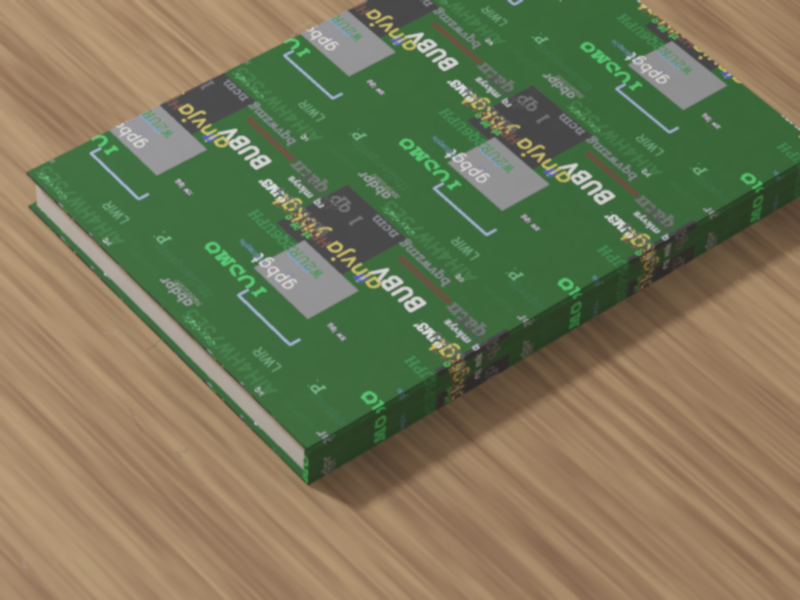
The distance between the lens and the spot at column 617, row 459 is 33.1 inches.
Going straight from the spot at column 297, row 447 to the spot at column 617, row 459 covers 3.4 inches.
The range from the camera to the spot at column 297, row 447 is 32.7 inches.
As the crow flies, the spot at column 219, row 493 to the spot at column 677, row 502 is 4.8 inches.
